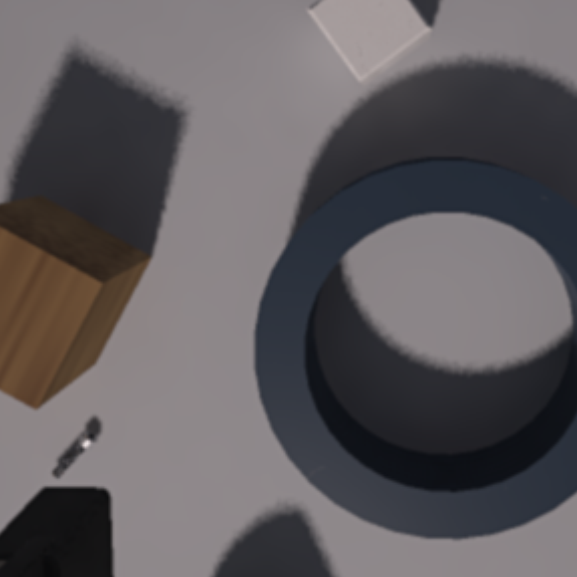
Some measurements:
[request] What is the up/down distance the TCP must travel in the tool frame to align with the cube near x=370, y=21?
[reply] Looking through the wrist camera, the vertical separation between the gripper's forward line and the cube near x=370, y=21 is 8.4 cm up.
[request] What is the up/down distance the TCP must travel in the tool frame to align with the block near x=27, y=298?
[reply] Looking through the wrist camera, the vertical separation between the gripper's forward line and the block near x=27, y=298 is 1.5 cm up.
[request] What is the up/down distance the TCP must travel in the tool frame to align with the spot at x=85, y=11?
[reply] Looking through the wrist camera, the vertical separation between the gripper's forward line and the spot at x=85, y=11 is 9.0 cm up.
[request] How far does the arm still need to advance before the fingertips are even with the roll of tape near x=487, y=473?
[reply] Measured along the approach axis, the fingertips are short of the roll of tape by 10.6 cm.
[request] Find the distance between the cube near x=370, y=21 and the camera.
[reply] Seen from the camera, the cube near x=370, y=21 lies at a depth of 19.6 cm.
[request] What's the distance between the gripper's fingertips and the bolt?
[reply] Distance from the claw tips to the bolt is estimated at 16.6 cm.
[request] The cube near x=370, y=21 sideways from the fingers: how far?
[reply] The horizontal offset in the image from the tool tip to the cube near x=370, y=21 is 1.5 cm to the left.
[request] how far in front of the tool tip is the spot at x=85, y=11, along the approach
[reply] Projected onto the approach axis, the distance from the fingertips to the spot at x=85, y=11 comes to 12.6 cm.
